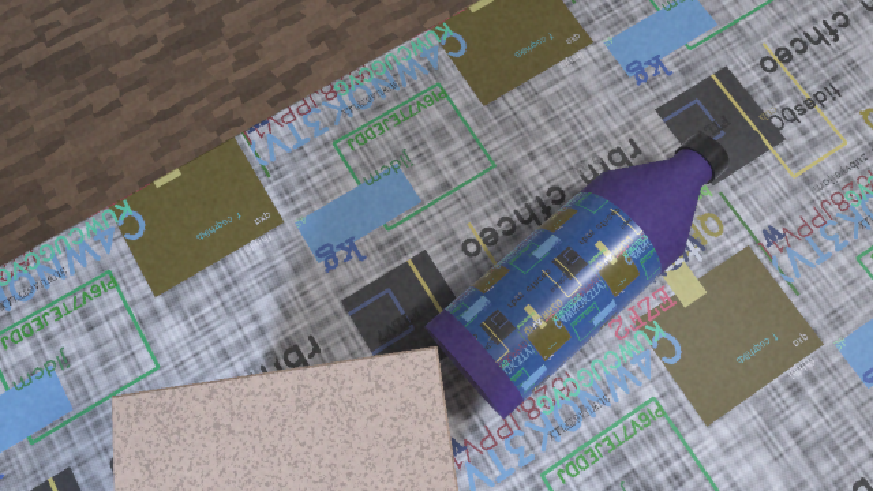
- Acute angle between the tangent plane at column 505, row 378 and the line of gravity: 62 deg
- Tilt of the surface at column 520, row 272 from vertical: 52 deg
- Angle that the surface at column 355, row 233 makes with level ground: 0 deg
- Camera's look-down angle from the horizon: 77 deg
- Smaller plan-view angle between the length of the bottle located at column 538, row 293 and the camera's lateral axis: 41 deg
